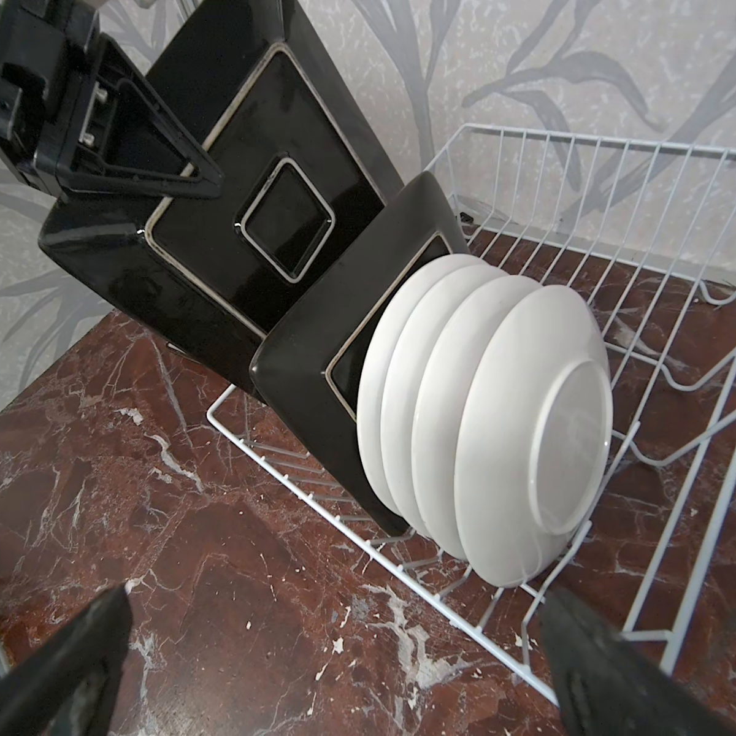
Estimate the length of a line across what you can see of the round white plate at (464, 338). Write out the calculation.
True span ~ 15.8 cm
Edges: (427, 528), (495, 279)
Span in the image = sqrt((495 - 427)**2 + (528 - 279)**2) = 258 px
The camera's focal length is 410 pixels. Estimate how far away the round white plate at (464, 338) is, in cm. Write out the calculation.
Distance from the camera = focal length * true span / span in the image = 410 * 15.8 / 258 = 25.1 cm
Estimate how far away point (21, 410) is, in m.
0.62
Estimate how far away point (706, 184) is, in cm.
41.7
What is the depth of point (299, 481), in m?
0.43
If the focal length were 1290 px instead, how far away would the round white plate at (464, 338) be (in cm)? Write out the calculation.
Distance from the camera = focal length * true span / span in the image = 1290 * 15.8 / 258 = 79.0 cm
